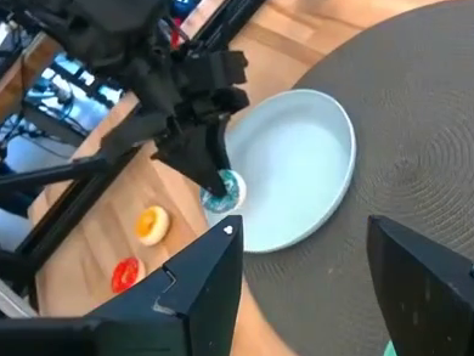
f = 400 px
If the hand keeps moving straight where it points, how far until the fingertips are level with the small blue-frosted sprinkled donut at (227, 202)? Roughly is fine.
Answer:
Roughly 26 centimetres
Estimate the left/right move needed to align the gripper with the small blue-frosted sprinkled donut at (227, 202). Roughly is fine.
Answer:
6 centimetres left
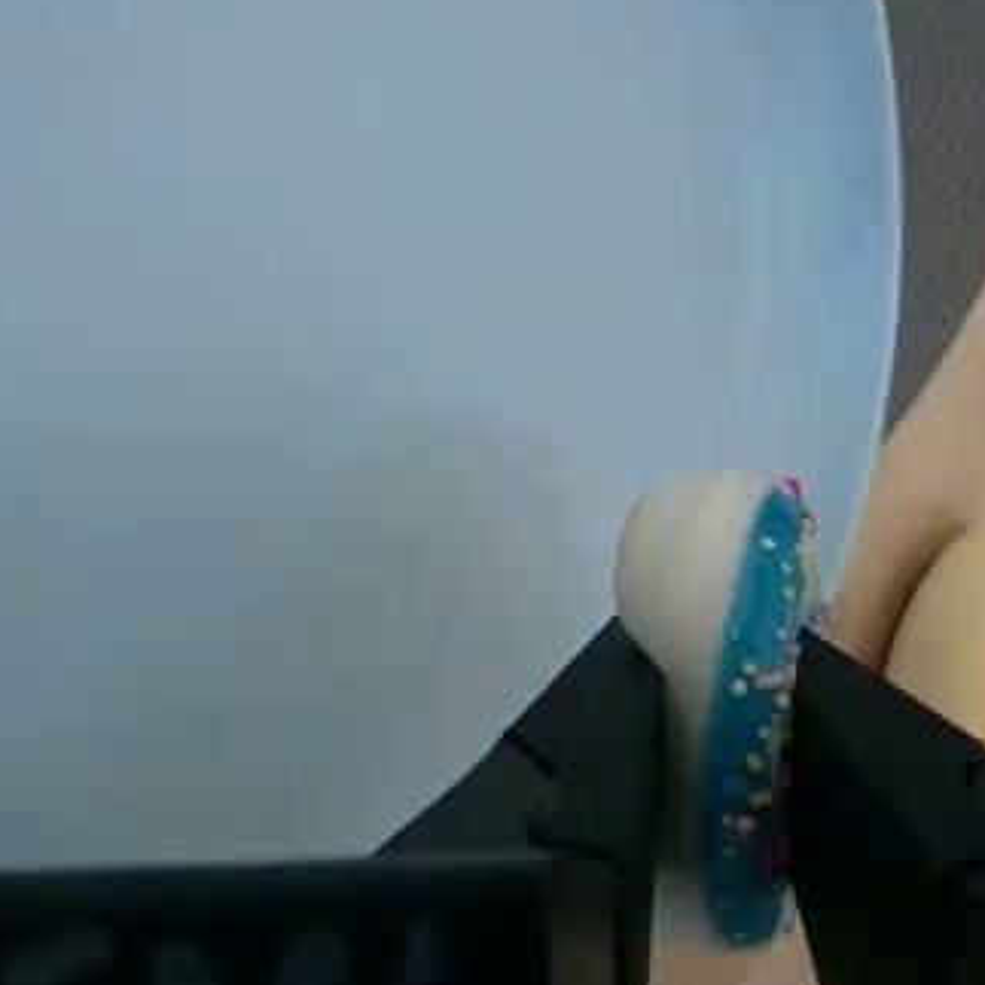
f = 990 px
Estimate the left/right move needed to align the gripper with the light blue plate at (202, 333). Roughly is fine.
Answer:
5 centimetres left
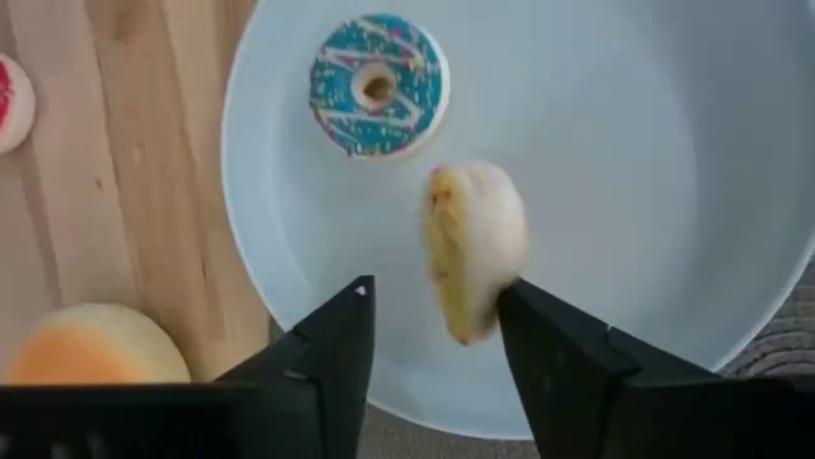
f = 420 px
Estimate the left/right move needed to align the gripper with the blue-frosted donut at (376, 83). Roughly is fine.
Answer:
2 centimetres left
